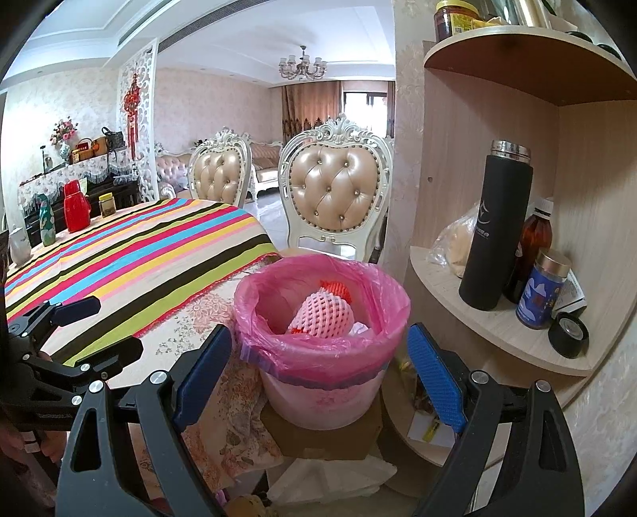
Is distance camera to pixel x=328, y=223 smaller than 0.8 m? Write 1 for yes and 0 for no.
0
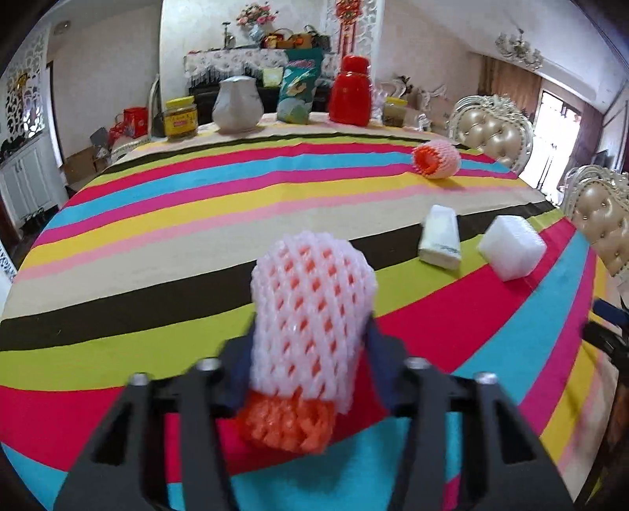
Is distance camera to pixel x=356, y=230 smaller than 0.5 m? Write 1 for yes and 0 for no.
1
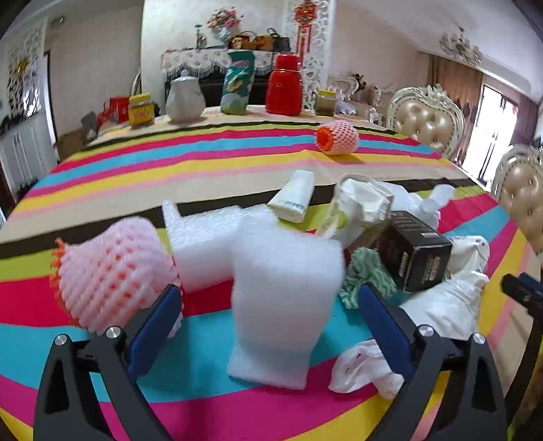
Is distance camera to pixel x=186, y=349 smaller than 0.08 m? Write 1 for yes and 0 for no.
0
